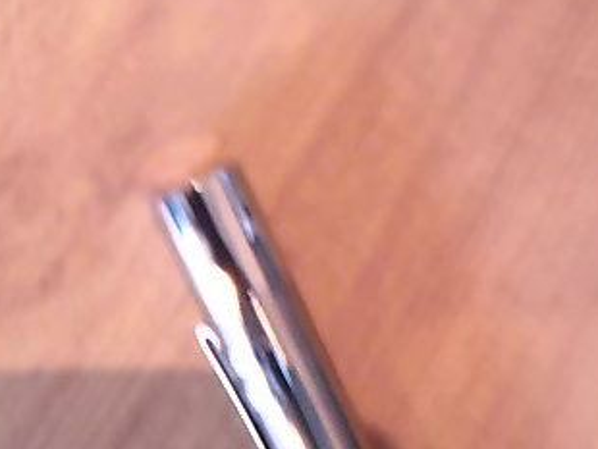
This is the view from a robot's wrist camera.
point column 155, row 99 depth (from camera): 154 millimetres.
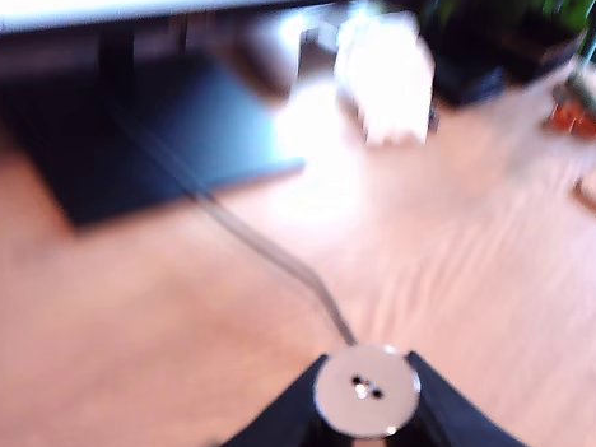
point column 492, row 92 depth (from camera): 603 millimetres.
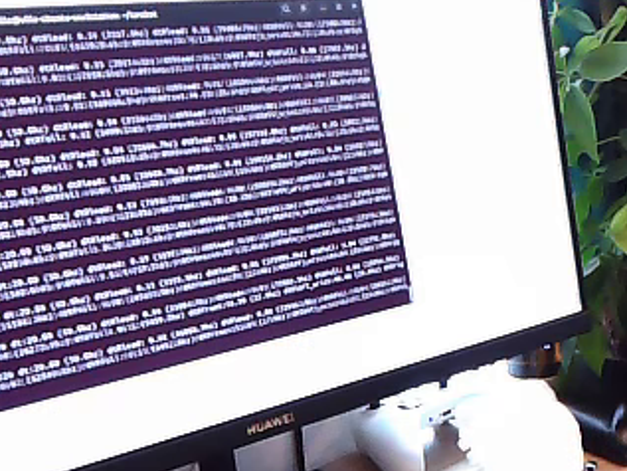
point column 115, row 157 depth (from camera): 516 millimetres.
